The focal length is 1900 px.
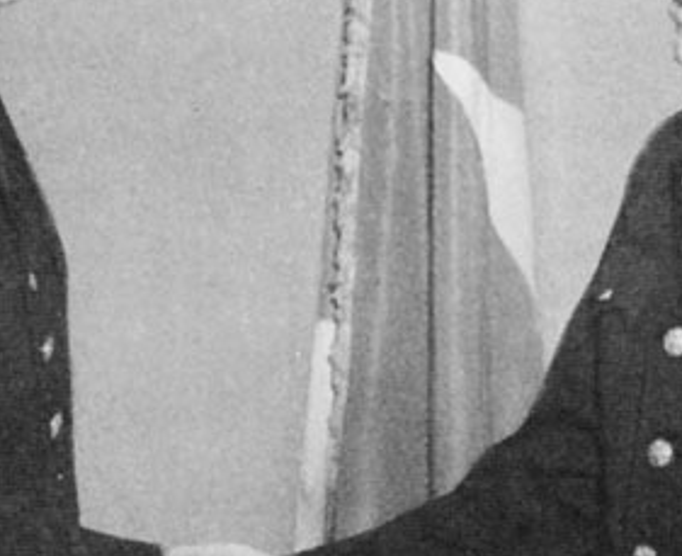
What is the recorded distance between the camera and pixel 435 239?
230 cm

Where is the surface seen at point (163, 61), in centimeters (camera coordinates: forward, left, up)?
(230, 21, 26)

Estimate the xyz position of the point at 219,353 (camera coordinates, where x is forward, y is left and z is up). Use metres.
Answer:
(2.30, 0.15, -0.09)

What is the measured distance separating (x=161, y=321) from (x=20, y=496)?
1.29ft

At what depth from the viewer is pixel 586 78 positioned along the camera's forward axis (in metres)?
2.23

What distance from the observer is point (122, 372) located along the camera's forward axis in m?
2.26

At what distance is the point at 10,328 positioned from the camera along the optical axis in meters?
1.92

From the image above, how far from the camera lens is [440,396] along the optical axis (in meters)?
2.27

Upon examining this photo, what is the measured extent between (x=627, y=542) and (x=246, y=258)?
2.01 feet

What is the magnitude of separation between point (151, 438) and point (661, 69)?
2.41 ft

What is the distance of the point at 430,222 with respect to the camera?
2.30 meters

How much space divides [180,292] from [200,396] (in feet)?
0.42

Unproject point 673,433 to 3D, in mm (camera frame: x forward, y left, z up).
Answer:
(1920, -336, -157)

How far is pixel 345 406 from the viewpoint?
2.28 metres

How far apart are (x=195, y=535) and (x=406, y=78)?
60cm

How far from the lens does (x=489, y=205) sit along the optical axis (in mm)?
2285

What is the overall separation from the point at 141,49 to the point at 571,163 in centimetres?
53

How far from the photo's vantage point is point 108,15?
2.27 m
